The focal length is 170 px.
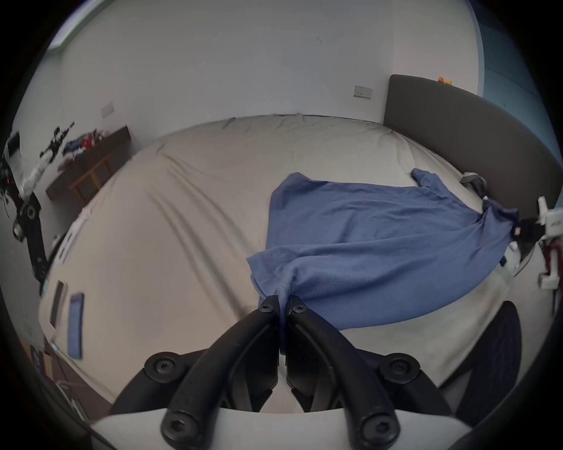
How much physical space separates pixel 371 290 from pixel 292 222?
0.17m

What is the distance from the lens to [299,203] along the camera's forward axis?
318mm

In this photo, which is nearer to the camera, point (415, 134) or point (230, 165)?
point (230, 165)

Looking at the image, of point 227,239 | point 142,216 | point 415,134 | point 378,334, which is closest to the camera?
point 378,334

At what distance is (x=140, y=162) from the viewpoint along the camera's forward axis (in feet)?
2.04

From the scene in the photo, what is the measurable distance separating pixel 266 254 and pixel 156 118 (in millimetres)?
1458

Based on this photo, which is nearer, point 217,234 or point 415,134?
point 217,234

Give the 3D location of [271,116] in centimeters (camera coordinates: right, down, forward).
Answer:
(-7.0, -77.6, 101.9)

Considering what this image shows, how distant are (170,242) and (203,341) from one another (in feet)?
0.64

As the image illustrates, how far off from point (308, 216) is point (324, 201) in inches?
2.19

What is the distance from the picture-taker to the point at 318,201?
32.0cm

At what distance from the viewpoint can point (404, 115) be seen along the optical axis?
85.3cm

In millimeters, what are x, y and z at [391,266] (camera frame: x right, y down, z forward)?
(152, 56, 196)

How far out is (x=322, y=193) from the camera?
340mm

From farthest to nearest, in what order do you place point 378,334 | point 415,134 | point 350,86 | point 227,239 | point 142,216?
point 350,86 → point 415,134 → point 142,216 → point 227,239 → point 378,334

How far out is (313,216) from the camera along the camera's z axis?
28.8cm

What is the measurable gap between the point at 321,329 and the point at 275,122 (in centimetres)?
105.0

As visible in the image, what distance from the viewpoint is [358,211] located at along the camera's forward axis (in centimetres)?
29.4

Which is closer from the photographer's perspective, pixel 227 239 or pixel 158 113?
pixel 227 239

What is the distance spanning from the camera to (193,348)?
0.502ft

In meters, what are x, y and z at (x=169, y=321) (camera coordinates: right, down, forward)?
(-0.157, 0.133, 0.173)

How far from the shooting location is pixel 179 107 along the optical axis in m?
0.88

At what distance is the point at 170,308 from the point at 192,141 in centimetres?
82.5
